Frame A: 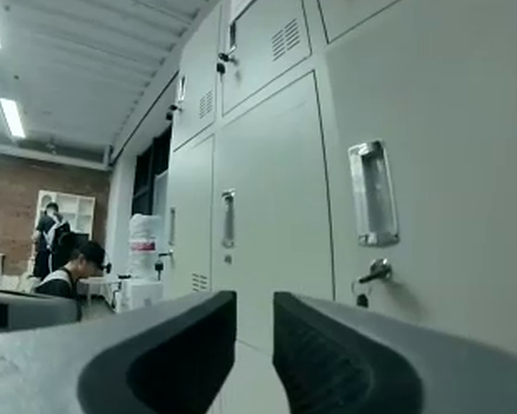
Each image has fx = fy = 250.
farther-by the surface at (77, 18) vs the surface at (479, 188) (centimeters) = 131.7
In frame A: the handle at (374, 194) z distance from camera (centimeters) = 26.4
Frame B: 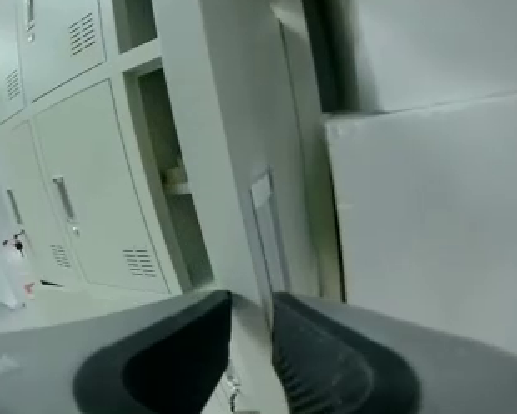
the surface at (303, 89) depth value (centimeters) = 26.3
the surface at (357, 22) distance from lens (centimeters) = 22.4
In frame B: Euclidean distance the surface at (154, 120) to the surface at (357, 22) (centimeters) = 37.3
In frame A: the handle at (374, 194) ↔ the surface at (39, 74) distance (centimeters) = 357.7
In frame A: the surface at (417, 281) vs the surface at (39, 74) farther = surface at (39, 74)
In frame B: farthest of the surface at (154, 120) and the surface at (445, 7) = surface at (154, 120)
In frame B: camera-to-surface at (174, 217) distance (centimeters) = 46.5
